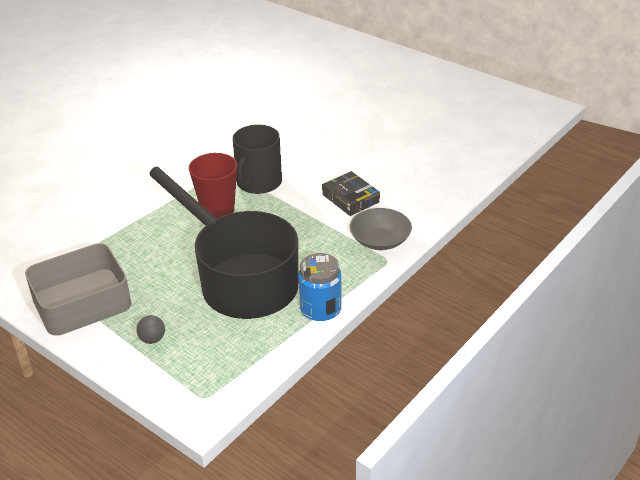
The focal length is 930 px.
Operator: What's the range from the camera to the jar at (x=320, y=287)? A rough figure will do.
Robot: Roughly 1.5 m.
Operator: What's the range from the camera to the bowl at (x=380, y=228)? A rough figure will do.
Robot: Roughly 1.7 m.
Operator: What's the range from the camera to the ball at (x=150, y=329)? A rough figure will do.
Robot: Roughly 1.4 m.
Operator: What's the range from the camera to the surface at (x=313, y=438)? A rough figure will do.
Robot: Roughly 2.5 m.
Operator: What's the range from the camera to the box at (x=350, y=193)? A rough figure will do.
Robot: Roughly 1.7 m.
Operator: What's the range from the camera to the surface at (x=347, y=181)? A rough figure will do.
Robot: Roughly 1.8 m.
